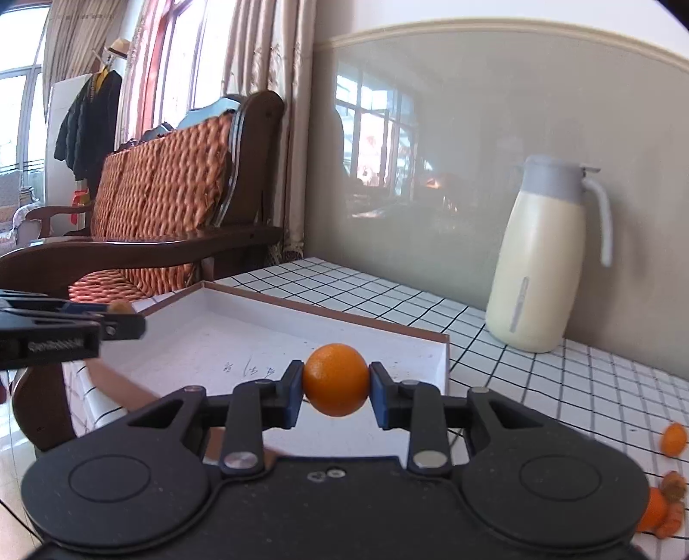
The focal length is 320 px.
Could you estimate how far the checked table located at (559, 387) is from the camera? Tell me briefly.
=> Somewhere near 319 mm.
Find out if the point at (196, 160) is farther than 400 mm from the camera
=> yes
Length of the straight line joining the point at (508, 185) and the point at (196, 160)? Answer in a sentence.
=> It's about 736 mm.
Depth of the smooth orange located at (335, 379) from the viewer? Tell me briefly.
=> 123 mm, roughly.
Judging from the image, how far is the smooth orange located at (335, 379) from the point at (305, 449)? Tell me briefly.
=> Around 147 mm, point to point.
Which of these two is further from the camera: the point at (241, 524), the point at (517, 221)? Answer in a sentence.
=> That's the point at (517, 221).
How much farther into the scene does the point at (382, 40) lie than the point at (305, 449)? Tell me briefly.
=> By about 319 mm.
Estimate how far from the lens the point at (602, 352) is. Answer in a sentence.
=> Its depth is about 399 mm.
